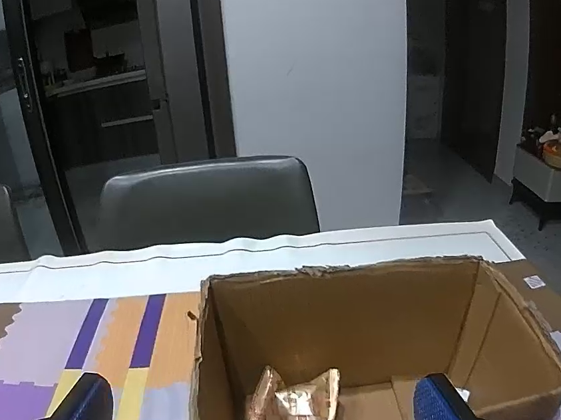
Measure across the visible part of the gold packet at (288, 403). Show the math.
Actual span ≈ 7.3 cm
Opposite edges: (250, 402), (337, 405)
Span in the image = sqrt((337 - 250)^2 + (405 - 402)^2) = 87 px
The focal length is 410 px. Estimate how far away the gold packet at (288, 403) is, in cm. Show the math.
Distance = focal length * actual span / span in the image = 410 * 7.3 / 87 = 34.4 cm
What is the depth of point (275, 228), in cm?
67.2
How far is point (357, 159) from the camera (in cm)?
135.7
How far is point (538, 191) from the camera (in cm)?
189.6
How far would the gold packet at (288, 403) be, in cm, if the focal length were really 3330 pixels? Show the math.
Distance = focal length * actual span / span in the image = 3330 * 7.3 / 87 = 279.4 cm
